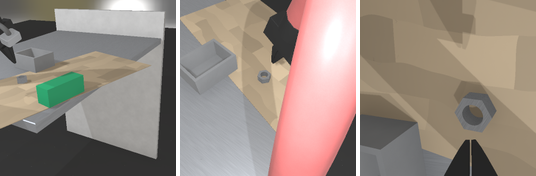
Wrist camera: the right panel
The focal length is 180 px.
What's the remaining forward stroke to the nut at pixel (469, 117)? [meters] 0.071 m
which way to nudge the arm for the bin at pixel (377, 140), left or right left
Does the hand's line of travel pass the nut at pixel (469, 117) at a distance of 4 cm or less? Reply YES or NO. YES
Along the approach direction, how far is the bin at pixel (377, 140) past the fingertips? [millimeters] 71 mm
